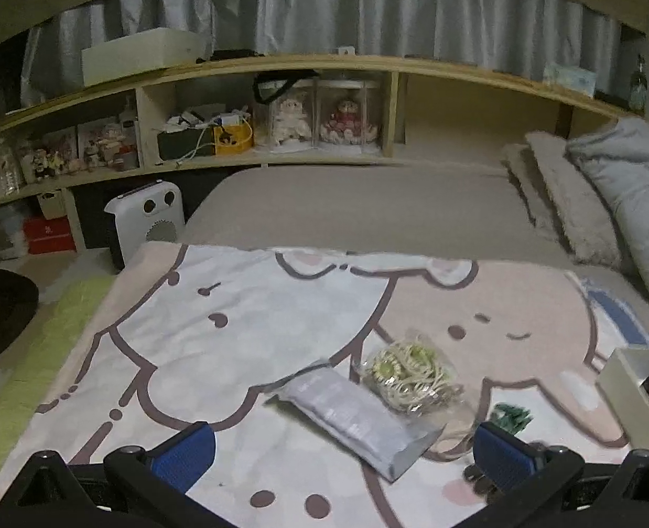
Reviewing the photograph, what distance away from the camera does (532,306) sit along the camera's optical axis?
1.596 ft

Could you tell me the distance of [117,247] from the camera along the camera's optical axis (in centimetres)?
92.6

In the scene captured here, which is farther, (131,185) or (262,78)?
(131,185)

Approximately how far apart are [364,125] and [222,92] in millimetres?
502

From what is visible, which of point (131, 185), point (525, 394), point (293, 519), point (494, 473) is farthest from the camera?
point (131, 185)

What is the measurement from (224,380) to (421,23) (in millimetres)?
1252

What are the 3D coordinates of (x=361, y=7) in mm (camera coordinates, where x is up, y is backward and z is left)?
(857, -1084, -105)

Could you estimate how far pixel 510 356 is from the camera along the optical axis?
0.407m

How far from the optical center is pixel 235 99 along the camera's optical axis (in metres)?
1.192

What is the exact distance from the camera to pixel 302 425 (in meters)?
0.325

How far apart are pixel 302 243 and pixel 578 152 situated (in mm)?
635

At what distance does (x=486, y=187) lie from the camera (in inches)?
37.11

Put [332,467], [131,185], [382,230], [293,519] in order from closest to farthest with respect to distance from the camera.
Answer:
[293,519] → [332,467] → [382,230] → [131,185]

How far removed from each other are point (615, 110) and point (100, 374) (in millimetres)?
1359

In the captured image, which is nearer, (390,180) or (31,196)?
(390,180)

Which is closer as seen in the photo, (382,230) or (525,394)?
(525,394)

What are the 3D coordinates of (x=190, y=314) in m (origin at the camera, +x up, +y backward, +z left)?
(-0.057, -0.453, 0.163)

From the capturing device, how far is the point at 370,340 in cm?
42.8

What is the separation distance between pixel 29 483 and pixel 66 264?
131.4 cm

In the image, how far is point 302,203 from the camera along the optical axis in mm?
802

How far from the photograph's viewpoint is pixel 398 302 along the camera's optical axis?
49.3cm

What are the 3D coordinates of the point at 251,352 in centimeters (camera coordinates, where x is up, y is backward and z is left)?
(-9.3, -40.4, 7.8)

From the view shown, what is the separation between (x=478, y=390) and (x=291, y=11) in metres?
1.245
